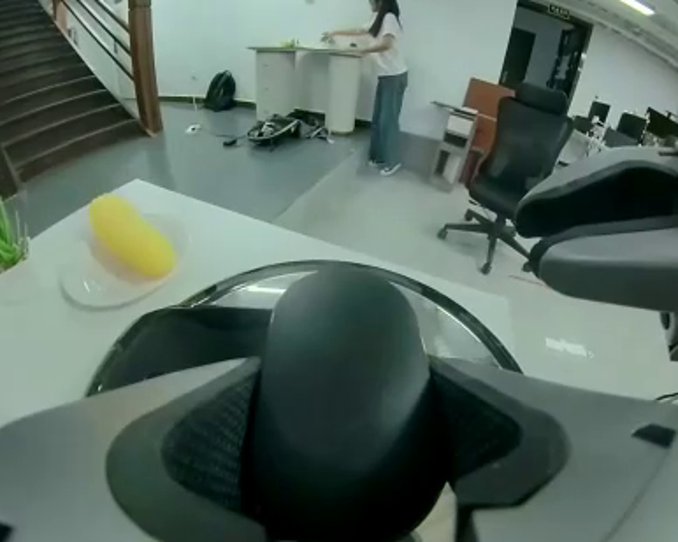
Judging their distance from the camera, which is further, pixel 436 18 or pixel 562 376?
pixel 436 18

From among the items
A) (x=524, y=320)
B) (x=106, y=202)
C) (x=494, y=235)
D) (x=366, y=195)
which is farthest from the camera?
(x=366, y=195)

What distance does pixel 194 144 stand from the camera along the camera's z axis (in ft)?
5.915

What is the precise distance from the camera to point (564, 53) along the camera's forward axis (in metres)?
2.822

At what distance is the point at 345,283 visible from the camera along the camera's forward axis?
0.107 m

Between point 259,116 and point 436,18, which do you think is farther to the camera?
point 259,116

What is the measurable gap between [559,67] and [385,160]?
4.437 metres

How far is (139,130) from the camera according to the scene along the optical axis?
1.912 metres

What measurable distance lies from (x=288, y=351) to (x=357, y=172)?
232.5 centimetres

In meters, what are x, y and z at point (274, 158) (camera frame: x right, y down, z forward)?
(-0.455, -0.781, 1.722)

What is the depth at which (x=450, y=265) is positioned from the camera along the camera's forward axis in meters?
1.523

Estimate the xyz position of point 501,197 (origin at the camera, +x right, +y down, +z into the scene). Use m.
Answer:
(0.936, -0.399, 1.341)

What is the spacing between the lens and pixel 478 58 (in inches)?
68.18

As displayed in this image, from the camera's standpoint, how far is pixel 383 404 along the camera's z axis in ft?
0.267

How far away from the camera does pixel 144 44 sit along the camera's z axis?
1431 mm

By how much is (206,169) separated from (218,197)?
40.4cm

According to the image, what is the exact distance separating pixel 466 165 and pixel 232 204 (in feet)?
6.284

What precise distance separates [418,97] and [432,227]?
1.399 m

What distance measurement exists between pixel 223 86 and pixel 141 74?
1.184m

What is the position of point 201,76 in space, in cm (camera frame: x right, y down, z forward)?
(-185.6, -251.2, 269.1)

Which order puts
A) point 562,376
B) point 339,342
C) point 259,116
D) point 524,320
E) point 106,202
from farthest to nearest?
1. point 259,116
2. point 524,320
3. point 562,376
4. point 106,202
5. point 339,342

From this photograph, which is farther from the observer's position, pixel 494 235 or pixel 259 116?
pixel 259 116

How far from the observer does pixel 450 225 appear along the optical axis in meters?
1.654
